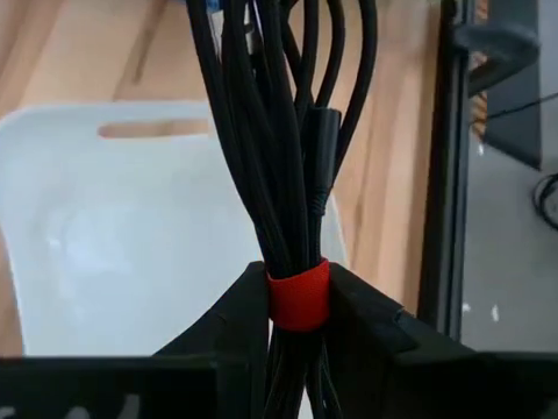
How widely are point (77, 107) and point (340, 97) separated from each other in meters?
0.188

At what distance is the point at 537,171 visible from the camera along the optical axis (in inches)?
74.47

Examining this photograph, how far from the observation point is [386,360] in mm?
63

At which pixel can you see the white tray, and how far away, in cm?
(124, 243), 20.7 cm

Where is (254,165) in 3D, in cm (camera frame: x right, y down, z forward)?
(-0.6, -1.0, 9.1)

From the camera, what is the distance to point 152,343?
203 mm

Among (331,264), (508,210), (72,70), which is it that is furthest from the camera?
(508,210)

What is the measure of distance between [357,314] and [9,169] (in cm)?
19.7

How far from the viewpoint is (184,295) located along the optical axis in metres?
0.215

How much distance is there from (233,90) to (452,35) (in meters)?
0.337

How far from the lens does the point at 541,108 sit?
6.620ft

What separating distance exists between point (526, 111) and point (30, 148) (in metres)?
2.278

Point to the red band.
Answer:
(298, 296)

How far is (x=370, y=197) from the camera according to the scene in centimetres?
29.4

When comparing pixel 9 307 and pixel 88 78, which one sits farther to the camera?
pixel 88 78

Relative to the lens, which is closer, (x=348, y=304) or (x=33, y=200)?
(x=348, y=304)

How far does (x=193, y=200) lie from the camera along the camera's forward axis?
22.9 cm

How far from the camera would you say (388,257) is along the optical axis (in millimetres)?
291

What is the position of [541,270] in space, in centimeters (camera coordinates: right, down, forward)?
(118.9, 27.8, 175.0)
